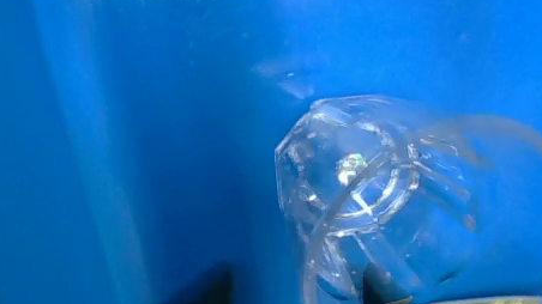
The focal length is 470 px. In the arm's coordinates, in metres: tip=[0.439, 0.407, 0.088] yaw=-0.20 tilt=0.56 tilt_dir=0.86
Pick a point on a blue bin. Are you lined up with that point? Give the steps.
Blue bin: at (118, 71)
Going straight down, the gripper lands at: (260, 205)
Offset right in the picture ≈ -0.049 m
Offset up in the picture ≈ 0.056 m
Picture right, in the arm's axes = (cos(yaw), sin(yaw)) = (cos(-0.20), sin(-0.20)) = (0.980, -0.199)
Picture up, in the arm's axes = (-sin(yaw), cos(yaw)) = (0.199, 0.980)
Move = offset right × picture right + offset up × picture up = -0.049 × (0.980, -0.199) + 0.056 × (0.199, 0.980) = (-0.037, 0.065) m
Goal = tip + move = (0.439, 0.407) + (-0.037, 0.065) = (0.402, 0.472) m
Distance to move = √((-0.037)² + 0.065²) = 0.075 m
Lined up (within 0.02 m)? 0.075 ≥ 0.02, so no
